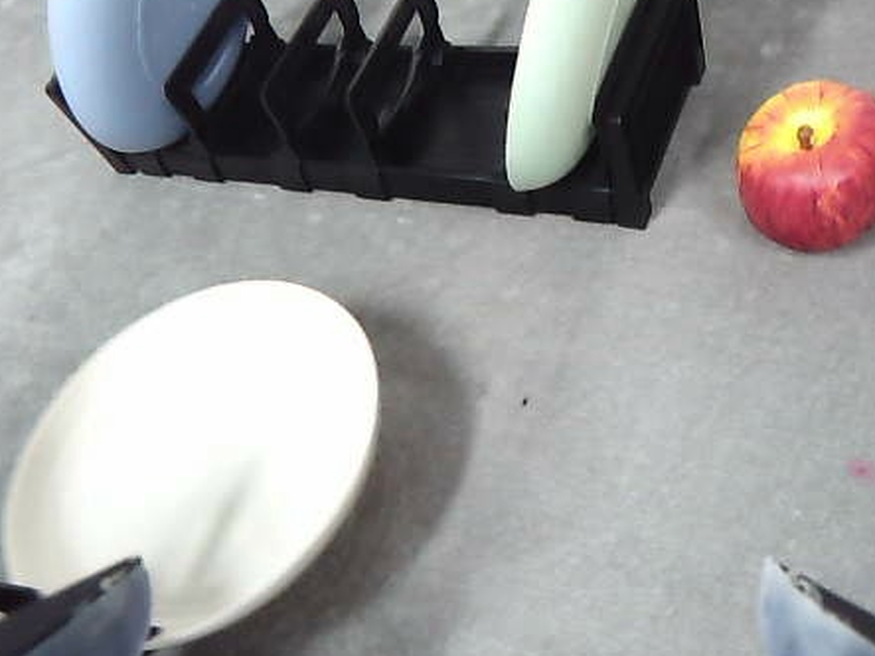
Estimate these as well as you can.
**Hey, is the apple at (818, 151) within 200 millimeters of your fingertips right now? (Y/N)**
N

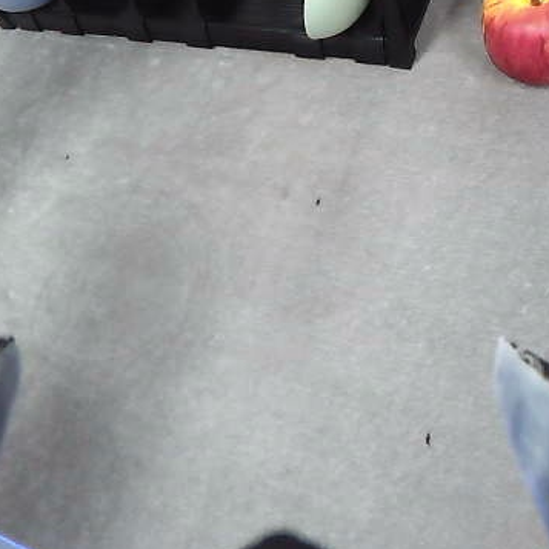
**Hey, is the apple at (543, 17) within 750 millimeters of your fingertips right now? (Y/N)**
Y

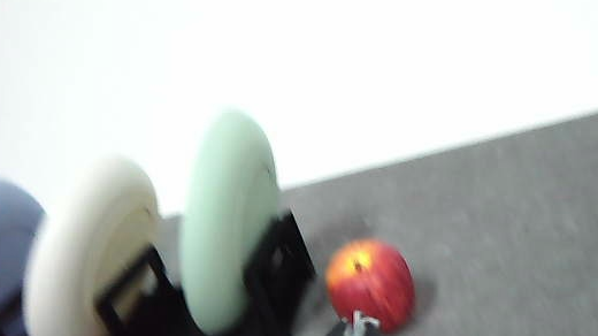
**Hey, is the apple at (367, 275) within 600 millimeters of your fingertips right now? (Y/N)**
Y

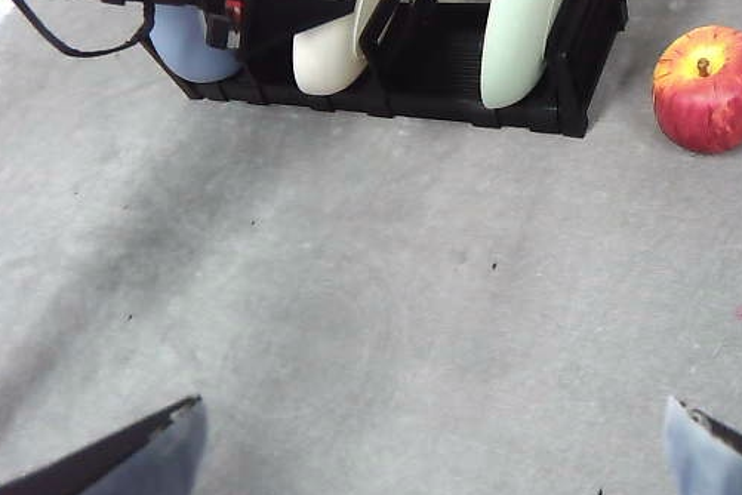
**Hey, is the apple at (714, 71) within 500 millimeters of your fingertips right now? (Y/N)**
Y

